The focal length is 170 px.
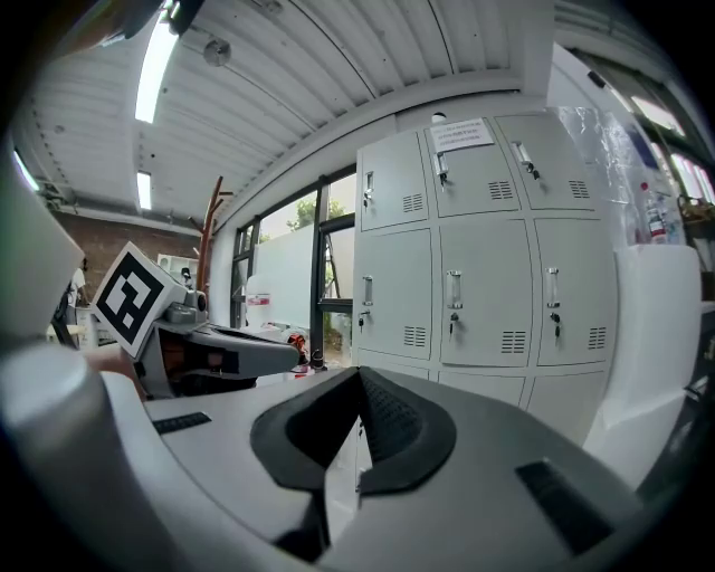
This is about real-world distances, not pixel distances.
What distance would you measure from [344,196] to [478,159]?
5.168 ft

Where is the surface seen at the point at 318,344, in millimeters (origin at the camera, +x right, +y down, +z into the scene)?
(-430, 639, 1705)

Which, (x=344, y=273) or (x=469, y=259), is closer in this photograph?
(x=469, y=259)

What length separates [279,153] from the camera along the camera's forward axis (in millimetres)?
1722

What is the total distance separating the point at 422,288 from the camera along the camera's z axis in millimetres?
506

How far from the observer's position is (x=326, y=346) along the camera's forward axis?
5.896 feet

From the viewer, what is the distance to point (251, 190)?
7.019ft

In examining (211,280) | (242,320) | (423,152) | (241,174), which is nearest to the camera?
(423,152)

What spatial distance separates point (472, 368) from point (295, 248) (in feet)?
6.923

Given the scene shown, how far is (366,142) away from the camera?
1.375 meters

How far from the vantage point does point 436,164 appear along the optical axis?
497 millimetres

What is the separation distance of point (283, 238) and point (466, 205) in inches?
90.83

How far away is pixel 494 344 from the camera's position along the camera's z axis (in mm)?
381

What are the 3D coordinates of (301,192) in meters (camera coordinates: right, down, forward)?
(-0.816, -1.284, 2.120)

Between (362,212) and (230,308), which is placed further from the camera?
(230,308)

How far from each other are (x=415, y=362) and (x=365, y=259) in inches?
15.59

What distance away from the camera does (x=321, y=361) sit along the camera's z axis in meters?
1.608

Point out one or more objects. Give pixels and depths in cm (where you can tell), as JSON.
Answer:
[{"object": "white paper notice", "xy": [461, 136]}, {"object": "locker doors", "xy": [486, 296], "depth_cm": 40.6}]
